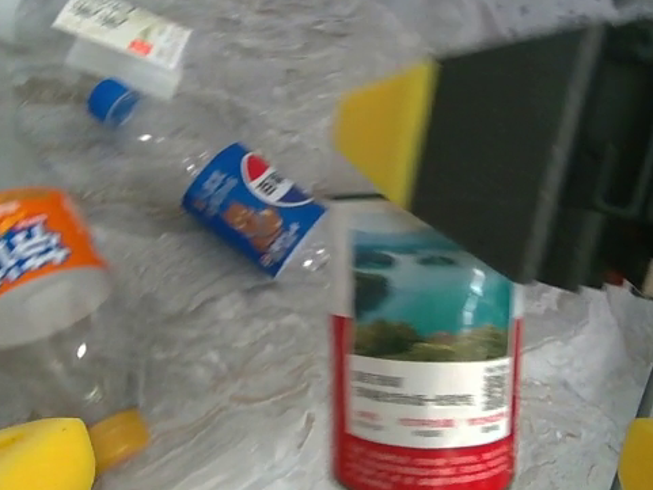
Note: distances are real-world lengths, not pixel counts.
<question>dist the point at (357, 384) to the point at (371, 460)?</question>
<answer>Approx. 22mm.</answer>
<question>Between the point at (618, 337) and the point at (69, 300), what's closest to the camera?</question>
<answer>The point at (69, 300).</answer>
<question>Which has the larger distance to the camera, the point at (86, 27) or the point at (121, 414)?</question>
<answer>The point at (86, 27).</answer>
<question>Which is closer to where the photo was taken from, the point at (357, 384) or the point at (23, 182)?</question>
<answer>The point at (357, 384).</answer>
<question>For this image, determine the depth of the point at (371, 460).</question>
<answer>Approx. 154mm.</answer>
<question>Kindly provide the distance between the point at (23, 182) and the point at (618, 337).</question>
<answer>Approx. 504mm.</answer>
